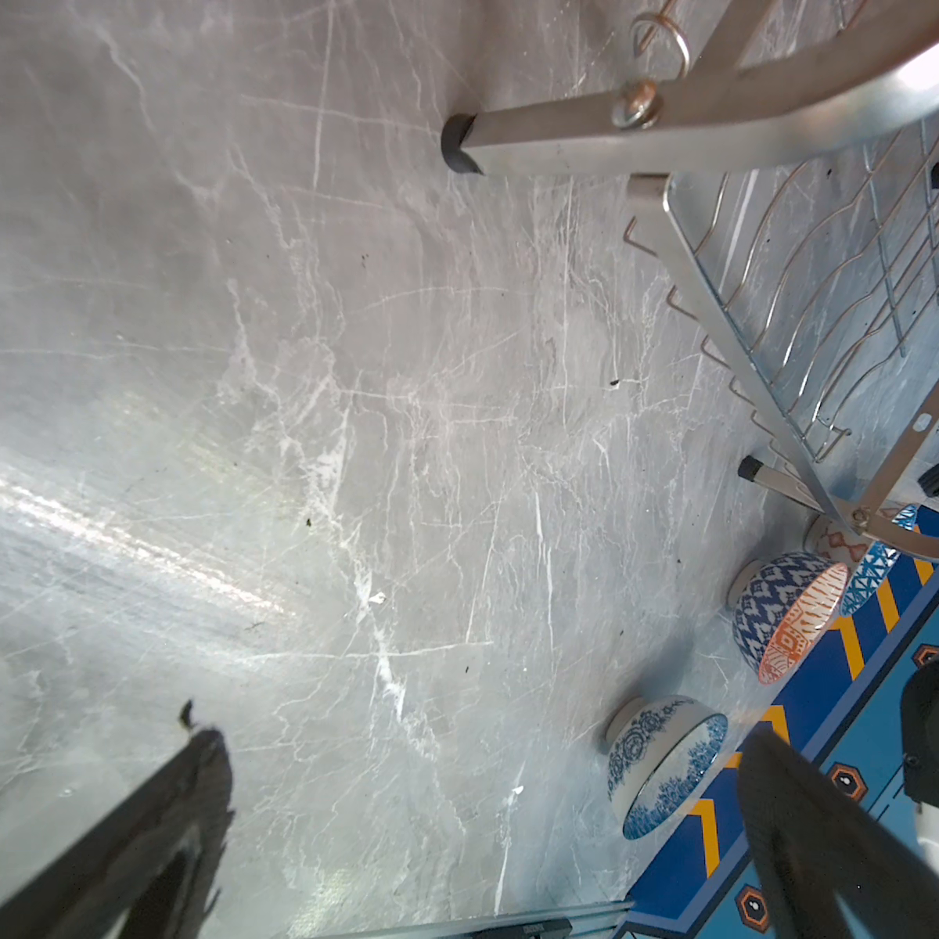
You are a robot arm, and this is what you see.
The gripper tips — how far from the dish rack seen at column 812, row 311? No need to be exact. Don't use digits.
thirty-seven centimetres
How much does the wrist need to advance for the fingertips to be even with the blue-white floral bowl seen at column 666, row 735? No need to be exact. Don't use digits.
twenty centimetres
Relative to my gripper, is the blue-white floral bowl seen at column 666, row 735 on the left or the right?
right
